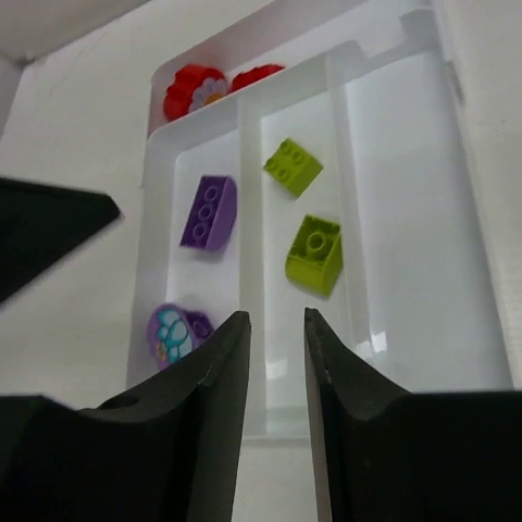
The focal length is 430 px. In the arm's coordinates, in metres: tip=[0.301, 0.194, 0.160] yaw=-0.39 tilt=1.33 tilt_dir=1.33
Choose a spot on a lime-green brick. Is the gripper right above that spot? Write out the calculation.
Lime-green brick: at (314, 258)
Spot straight below the gripper: (399, 373)
Gap right in the picture ≈ -0.041 m
Gap up in the picture ≈ 0.076 m
Picture right, in the arm's axes = (cos(yaw), sin(yaw)) = (cos(-0.39), sin(-0.39)) = (0.925, -0.380)
Picture up, in the arm's axes = (-sin(yaw), cos(yaw)) = (0.380, 0.925)
Move = gap right × picture right + gap up × picture up = -0.041 × (0.925, -0.380) + 0.076 × (0.380, 0.925) = (-0.009, 0.086) m
New position = tip + move = (0.301, 0.194) + (-0.009, 0.086) = (0.292, 0.280) m
Length of the move = √((-0.009)² + 0.086²) = 0.086 m
Lined up (within 0.02 m)? 0.086 ≥ 0.02, so no
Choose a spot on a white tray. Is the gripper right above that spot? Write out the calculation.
White tray: at (360, 95)
Spot straight below the gripper: (399, 373)
Gap right in the picture ≈ -0.002 m
Gap up in the picture ≈ 0.208 m
Picture right, in the arm's axes = (cos(yaw), sin(yaw)) = (cos(-0.39), sin(-0.39)) = (0.925, -0.380)
Picture up, in the arm's axes = (-sin(yaw), cos(yaw)) = (0.380, 0.925)
Move = gap right × picture right + gap up × picture up = -0.002 × (0.925, -0.380) + 0.208 × (0.380, 0.925) = (0.077, 0.193) m
New position = tip + move = (0.301, 0.194) + (0.077, 0.193) = (0.378, 0.387) m
Length of the move = √(0.077² + 0.193²) = 0.208 m
Lined up (within 0.02 m)? 0.208 ≥ 0.02, so no
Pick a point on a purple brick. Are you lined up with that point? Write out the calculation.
Purple brick: at (213, 212)
Spot straight below the gripper: (399, 373)
Gap right in the picture ≈ -0.127 m
Gap up in the picture ≈ 0.134 m
Picture right, in the arm's axes = (cos(yaw), sin(yaw)) = (cos(-0.39), sin(-0.39)) = (0.925, -0.380)
Picture up, in the arm's axes = (-sin(yaw), cos(yaw)) = (0.380, 0.925)
Move = gap right × picture right + gap up × picture up = -0.127 × (0.925, -0.380) + 0.134 × (0.380, 0.925) = (-0.067, 0.172) m
New position = tip + move = (0.301, 0.194) + (-0.067, 0.172) = (0.234, 0.366) m
Length of the move = √((-0.067)² + 0.172²) = 0.185 m
Lined up (within 0.02 m)? 0.185 ≥ 0.02, so no
